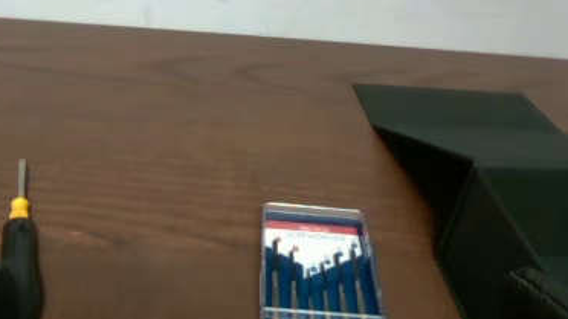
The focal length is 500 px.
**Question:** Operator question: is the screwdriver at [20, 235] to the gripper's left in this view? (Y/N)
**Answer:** Y

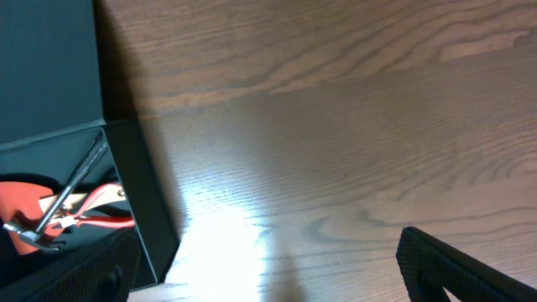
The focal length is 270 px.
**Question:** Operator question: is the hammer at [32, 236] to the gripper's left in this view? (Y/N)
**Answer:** Y

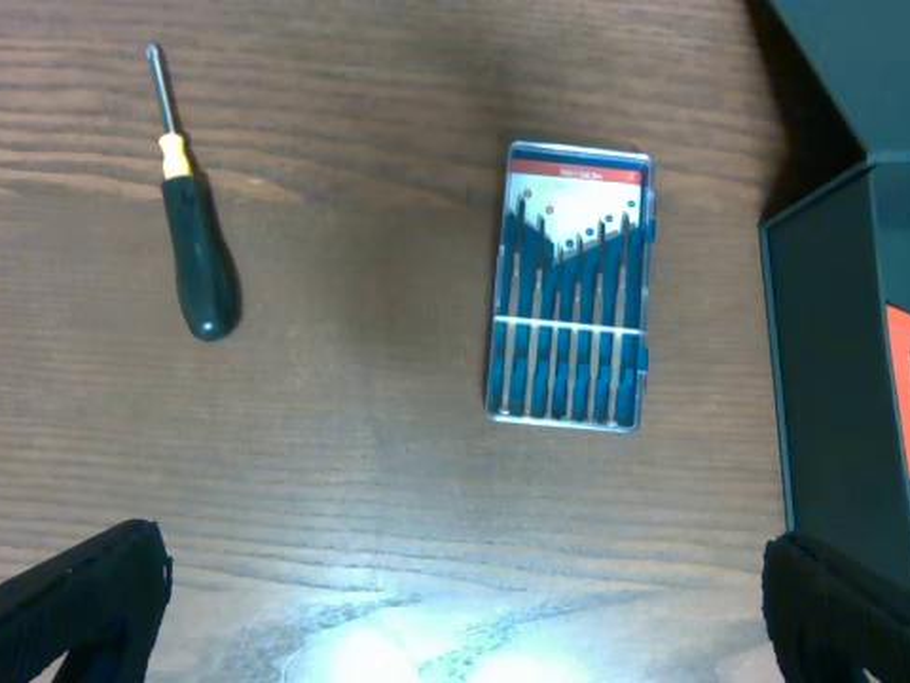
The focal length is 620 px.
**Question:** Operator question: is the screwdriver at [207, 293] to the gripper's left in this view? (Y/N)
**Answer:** Y

